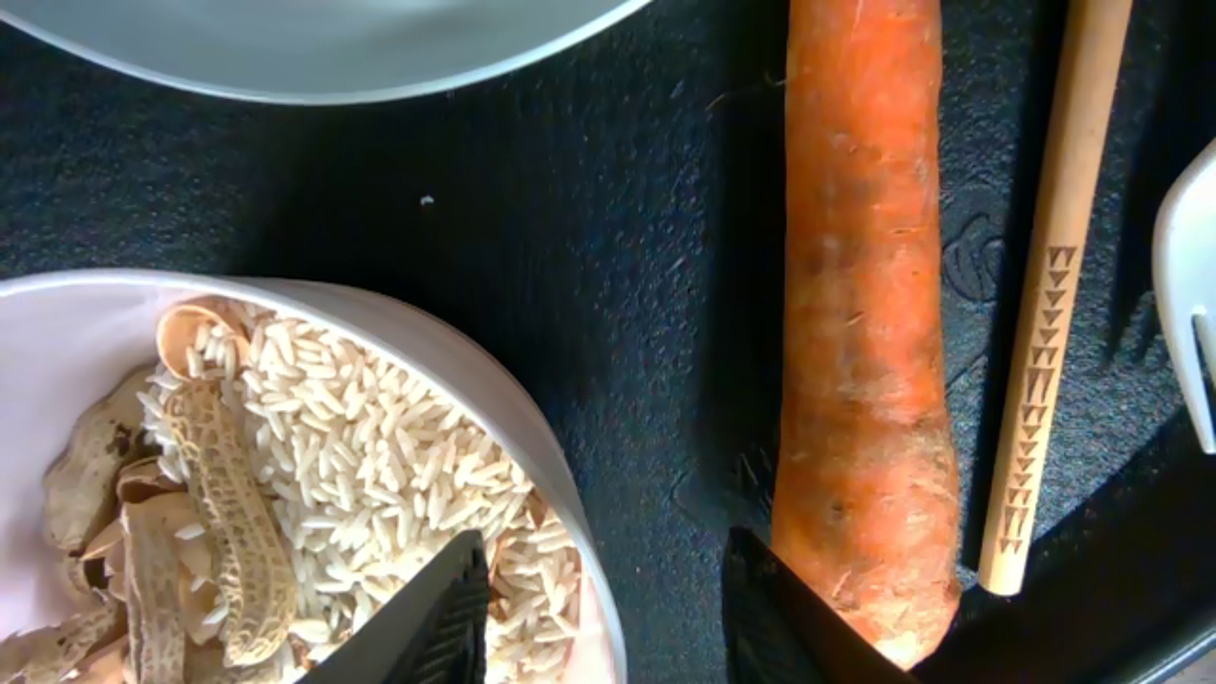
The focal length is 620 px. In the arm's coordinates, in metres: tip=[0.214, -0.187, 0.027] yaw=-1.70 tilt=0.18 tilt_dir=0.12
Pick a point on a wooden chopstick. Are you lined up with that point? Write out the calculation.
Wooden chopstick: pixel (1045, 325)
Where the gripper would land: (612, 458)
Gap right in the picture ≈ 0.077 m
Gap up in the picture ≈ 0.032 m
Picture right, in the arm's axes = (cos(yaw), sin(yaw)) = (cos(-1.70), sin(-1.70)) = (-0.129, -0.992)
Picture up, in the arm's axes = (-sin(yaw), cos(yaw)) = (0.992, -0.129)
Move = gap right × picture right + gap up × picture up = 0.077 × (-0.129, -0.992) + 0.032 × (0.992, -0.129) = (0.022, -0.081) m
Target = tip + move = (0.214, -0.187) + (0.022, -0.081) = (0.236, -0.268) m
Distance to move = √(0.022² + (-0.081)²) = 0.084 m
Lined up (within 0.02 m)? 0.084 ≥ 0.02, so no
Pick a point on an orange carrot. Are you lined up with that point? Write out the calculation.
Orange carrot: pixel (865, 325)
Where the gripper would land: (612, 458)
Gap right in the picture ≈ 0.040 m
Gap up in the picture ≈ 0.036 m
Picture right, in the arm's axes = (cos(yaw), sin(yaw)) = (cos(-1.70), sin(-1.70)) = (-0.129, -0.992)
Picture up, in the arm's axes = (-sin(yaw), cos(yaw)) = (0.992, -0.129)
Move = gap right × picture right + gap up × picture up = 0.040 × (-0.129, -0.992) + 0.036 × (0.992, -0.129) = (0.031, -0.044) m
Target = tip + move = (0.214, -0.187) + (0.031, -0.044) = (0.245, -0.231) m
Distance to move = √(0.031² + (-0.044)²) = 0.054 m
Lined up (within 0.02 m)? 0.054 ≥ 0.02, so no
